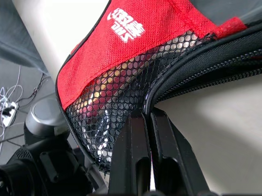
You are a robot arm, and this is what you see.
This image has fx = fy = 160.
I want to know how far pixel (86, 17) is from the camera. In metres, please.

It's roughly 0.179 m from the lens.

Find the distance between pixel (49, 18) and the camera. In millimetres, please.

It's roughly 211 mm from the lens.

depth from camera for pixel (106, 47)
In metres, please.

Estimated at 0.111 m.

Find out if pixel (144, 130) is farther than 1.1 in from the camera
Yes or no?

Yes.

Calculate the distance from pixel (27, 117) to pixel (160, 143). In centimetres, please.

roughly 32.5 cm

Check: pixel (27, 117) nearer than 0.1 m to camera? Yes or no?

No.

